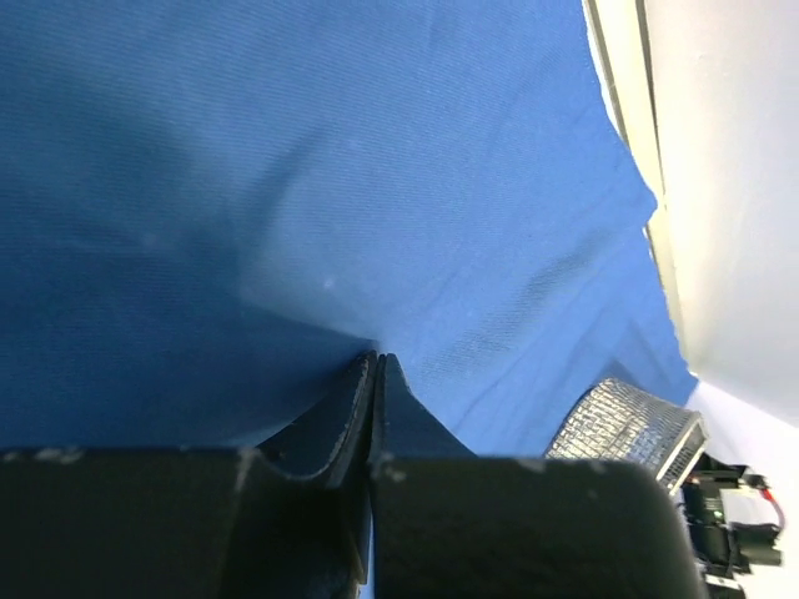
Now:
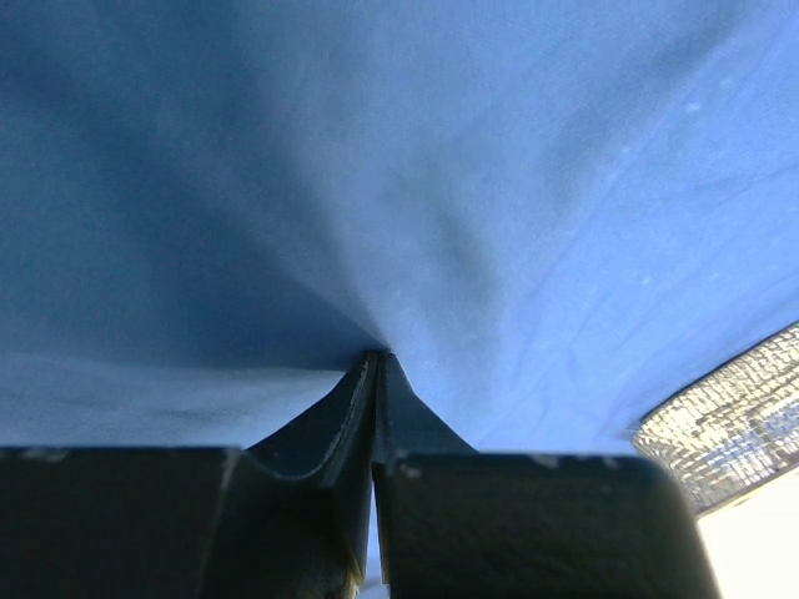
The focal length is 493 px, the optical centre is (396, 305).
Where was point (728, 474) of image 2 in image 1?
out of view
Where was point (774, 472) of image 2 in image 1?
out of view
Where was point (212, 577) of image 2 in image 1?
on the gripper
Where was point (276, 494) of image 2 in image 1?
on the gripper
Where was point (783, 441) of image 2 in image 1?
out of view
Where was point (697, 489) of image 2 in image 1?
out of view
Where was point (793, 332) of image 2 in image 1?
hidden
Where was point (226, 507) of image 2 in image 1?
on the gripper
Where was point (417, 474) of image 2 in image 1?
on the gripper
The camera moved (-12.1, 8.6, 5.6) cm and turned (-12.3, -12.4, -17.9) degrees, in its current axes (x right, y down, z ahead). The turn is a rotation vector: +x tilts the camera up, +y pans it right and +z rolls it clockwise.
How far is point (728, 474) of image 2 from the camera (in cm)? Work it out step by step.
Match in image 1: out of view, so can't triangulate
Depth by eye ≈ 28.5 cm
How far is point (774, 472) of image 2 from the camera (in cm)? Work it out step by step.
Match in image 1: out of view, so can't triangulate
Depth by eye ≈ 27.4 cm
